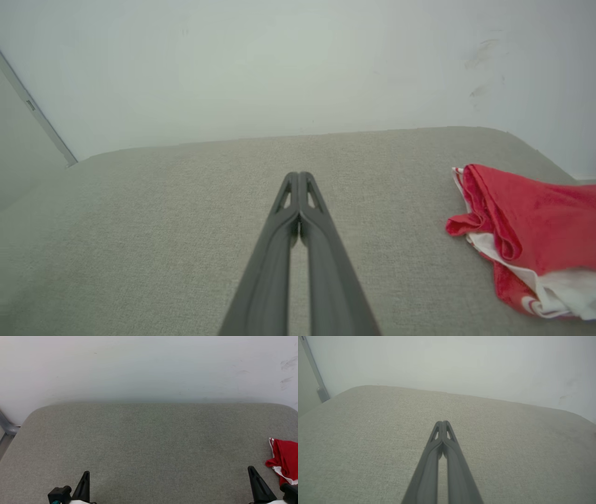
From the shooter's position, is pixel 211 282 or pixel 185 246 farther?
pixel 185 246

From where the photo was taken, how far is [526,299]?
18.0cm

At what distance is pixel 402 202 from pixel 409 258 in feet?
0.278

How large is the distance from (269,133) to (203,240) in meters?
0.475

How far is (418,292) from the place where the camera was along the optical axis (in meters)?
0.214

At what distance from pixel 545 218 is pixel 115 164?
0.783 meters

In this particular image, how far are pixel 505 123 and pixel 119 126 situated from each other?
4.046ft

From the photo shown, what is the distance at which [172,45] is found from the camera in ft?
2.054

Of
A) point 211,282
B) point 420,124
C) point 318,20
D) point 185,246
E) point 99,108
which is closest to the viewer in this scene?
point 211,282

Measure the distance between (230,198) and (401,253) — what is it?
0.251m

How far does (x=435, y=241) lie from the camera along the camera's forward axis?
0.823 ft

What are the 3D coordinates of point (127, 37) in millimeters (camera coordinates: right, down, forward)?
(-486, -368, 633)

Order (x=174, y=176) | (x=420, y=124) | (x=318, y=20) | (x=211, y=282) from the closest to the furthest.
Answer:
(x=211, y=282) < (x=174, y=176) < (x=318, y=20) < (x=420, y=124)

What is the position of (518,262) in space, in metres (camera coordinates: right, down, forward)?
(0.199, 0.087, 0.194)

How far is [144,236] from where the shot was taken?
316mm

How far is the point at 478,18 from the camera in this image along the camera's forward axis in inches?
19.33

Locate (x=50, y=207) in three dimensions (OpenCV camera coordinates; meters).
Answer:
(-0.477, 0.081, 0.418)

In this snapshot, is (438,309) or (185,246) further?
(185,246)

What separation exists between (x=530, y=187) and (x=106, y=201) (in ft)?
2.082

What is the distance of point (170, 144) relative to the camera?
0.813 meters

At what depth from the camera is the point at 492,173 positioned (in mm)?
265

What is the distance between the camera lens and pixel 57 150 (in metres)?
0.895

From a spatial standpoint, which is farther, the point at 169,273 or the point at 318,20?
the point at 318,20
